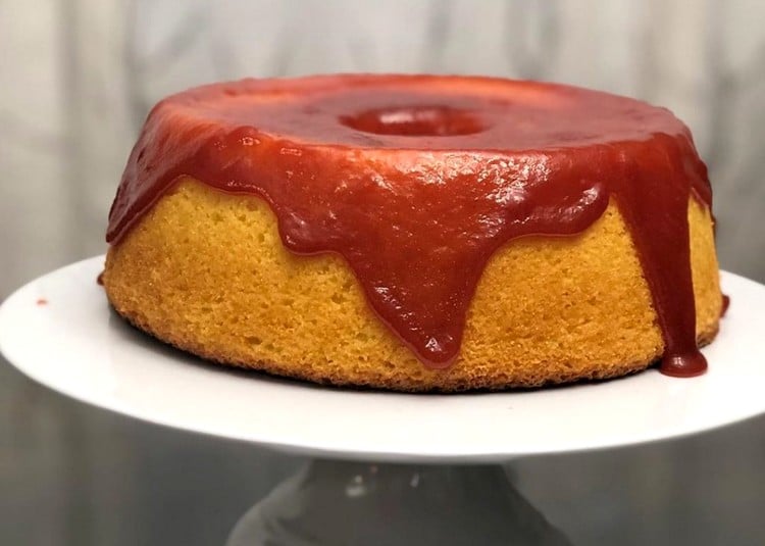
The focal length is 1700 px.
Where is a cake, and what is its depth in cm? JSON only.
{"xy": [419, 233], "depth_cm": 64.1}
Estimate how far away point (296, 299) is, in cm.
65.3
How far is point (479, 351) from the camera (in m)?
0.65
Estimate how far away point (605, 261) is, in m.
0.67
